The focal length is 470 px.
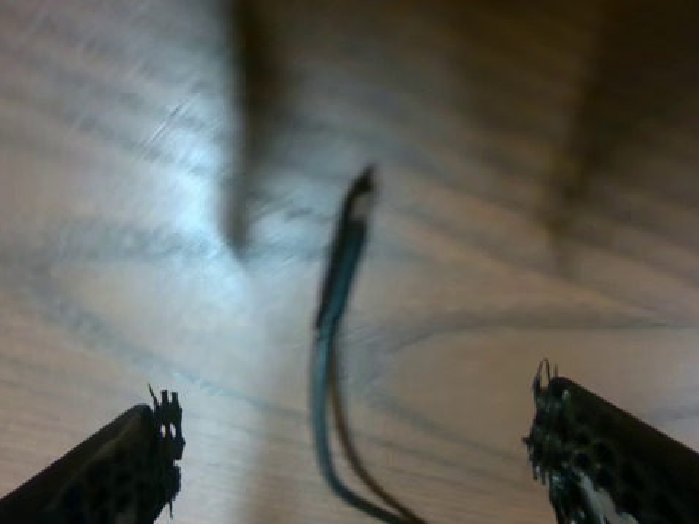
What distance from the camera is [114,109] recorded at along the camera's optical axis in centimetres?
9.9

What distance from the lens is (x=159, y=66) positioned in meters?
0.094

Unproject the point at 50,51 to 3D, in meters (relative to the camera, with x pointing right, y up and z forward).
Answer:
(-0.060, 0.042, 0.092)

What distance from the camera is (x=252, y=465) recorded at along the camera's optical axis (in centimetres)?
17.5

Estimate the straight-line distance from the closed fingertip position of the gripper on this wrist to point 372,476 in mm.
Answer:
96

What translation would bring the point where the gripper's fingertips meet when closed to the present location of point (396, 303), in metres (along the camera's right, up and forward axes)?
(0.016, 0.023, 0.035)

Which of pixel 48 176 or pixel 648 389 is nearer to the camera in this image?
pixel 48 176

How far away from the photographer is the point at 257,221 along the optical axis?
4.52 inches

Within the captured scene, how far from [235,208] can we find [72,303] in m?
0.059

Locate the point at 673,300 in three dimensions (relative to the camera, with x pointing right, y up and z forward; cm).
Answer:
(8.7, -1.0, 13.0)

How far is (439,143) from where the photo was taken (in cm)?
10.4

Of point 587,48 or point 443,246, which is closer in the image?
point 587,48

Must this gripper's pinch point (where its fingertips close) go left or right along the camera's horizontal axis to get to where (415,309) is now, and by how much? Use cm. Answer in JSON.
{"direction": "right", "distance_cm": 2.1}

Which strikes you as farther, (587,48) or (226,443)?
(226,443)

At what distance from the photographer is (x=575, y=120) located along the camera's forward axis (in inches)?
3.97

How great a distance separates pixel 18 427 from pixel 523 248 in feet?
0.584

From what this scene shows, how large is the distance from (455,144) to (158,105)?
0.211 ft

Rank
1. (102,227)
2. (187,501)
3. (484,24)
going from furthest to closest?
(187,501)
(102,227)
(484,24)

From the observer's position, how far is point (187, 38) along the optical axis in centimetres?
9.1

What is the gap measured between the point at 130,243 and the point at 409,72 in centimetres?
7.9

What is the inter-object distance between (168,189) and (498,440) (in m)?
0.135

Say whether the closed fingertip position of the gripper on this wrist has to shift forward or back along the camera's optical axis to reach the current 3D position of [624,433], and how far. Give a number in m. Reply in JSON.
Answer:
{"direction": "back", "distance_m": 0.027}

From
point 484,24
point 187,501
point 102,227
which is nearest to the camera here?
point 484,24

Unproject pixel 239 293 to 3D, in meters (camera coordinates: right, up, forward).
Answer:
(-0.030, -0.008, 0.128)

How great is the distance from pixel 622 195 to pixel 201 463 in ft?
0.533

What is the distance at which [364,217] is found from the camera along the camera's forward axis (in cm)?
11.4

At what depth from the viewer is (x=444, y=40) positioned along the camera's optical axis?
0.092 metres
